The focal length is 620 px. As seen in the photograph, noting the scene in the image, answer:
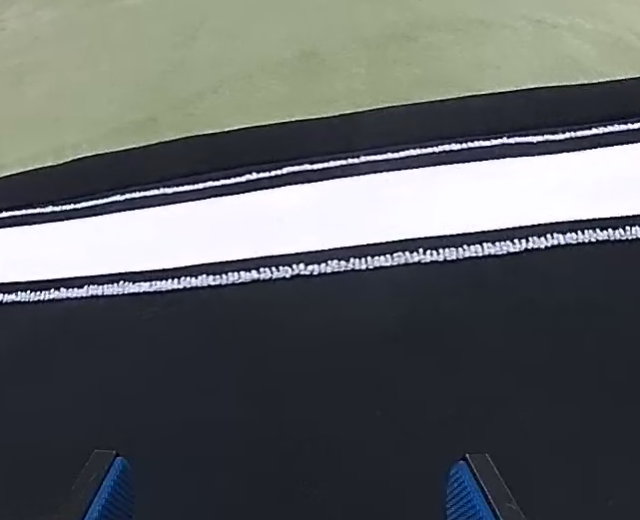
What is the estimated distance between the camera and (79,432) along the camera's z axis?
0.167 metres

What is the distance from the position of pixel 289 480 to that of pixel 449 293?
0.232 ft

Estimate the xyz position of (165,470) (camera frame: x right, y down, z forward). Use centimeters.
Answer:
(-4.1, 5.6, 15.5)

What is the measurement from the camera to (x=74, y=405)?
6.84 inches

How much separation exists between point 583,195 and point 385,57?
0.518 feet

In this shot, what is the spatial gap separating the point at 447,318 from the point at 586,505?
0.066 m

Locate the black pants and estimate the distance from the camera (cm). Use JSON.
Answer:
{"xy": [280, 406], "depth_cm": 16.2}

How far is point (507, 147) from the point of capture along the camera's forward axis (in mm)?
205

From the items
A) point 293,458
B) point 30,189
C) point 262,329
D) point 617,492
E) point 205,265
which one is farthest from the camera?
point 30,189

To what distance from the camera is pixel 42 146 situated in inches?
12.34

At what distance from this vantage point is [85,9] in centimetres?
48.4

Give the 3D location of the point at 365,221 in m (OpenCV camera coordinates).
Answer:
(0.015, -0.013, 0.199)

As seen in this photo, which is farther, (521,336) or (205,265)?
(205,265)

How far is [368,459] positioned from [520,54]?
23.6 cm

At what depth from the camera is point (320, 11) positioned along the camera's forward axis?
0.371 metres

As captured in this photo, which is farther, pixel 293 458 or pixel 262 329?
pixel 262 329

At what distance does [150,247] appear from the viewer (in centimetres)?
21.2

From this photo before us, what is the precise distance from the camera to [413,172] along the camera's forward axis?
0.677 ft
